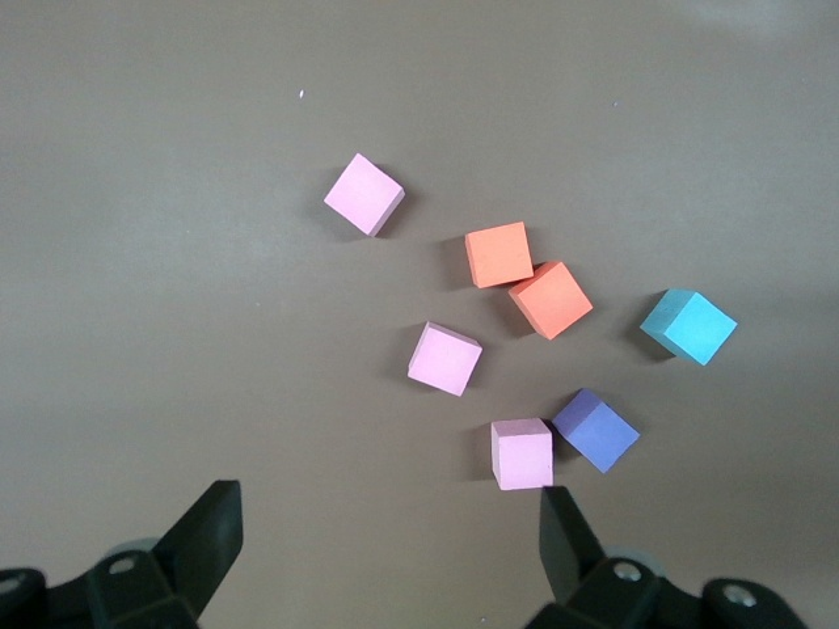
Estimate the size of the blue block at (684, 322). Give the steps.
True size: about 7.9 cm
Opposite edges: (659, 303), (717, 348)
Apparent size = sqrt((717 - 659)^2 + (348 - 303)^2) = 73 px
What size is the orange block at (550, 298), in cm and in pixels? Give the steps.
True size: about 6.6 cm
Opposite edges: (534, 276), (570, 324)
Apparent size = sqrt((570 - 534)^2 + (324 - 276)^2) = 60 px
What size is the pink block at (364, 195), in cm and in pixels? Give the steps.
True size: about 6.7 cm
Opposite edges: (339, 176), (390, 215)
Apparent size = sqrt((390 - 339)^2 + (215 - 176)^2) = 64 px
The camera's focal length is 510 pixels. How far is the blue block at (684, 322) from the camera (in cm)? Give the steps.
Distance = focal length * true size / apparent size = 510 * 7.9 / 73 = 55.2 cm
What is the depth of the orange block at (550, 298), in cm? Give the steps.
Distance = focal length * true size / apparent size = 510 * 6.6 / 60 = 56.1 cm
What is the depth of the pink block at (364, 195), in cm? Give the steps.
Distance = focal length * true size / apparent size = 510 * 6.7 / 64 = 53.4 cm
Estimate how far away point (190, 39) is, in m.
0.570
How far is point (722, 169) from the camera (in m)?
0.596
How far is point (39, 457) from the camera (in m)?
0.621
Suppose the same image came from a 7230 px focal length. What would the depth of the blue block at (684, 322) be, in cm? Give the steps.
Distance = focal length * true size / apparent size = 7230 * 7.9 / 73 = 782.4 cm
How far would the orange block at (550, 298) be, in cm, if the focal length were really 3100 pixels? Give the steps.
Distance = focal length * true size / apparent size = 3100 * 6.6 / 60 = 341.0 cm
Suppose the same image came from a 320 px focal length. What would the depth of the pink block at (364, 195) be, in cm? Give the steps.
Distance = focal length * true size / apparent size = 320 * 6.7 / 64 = 33.5 cm
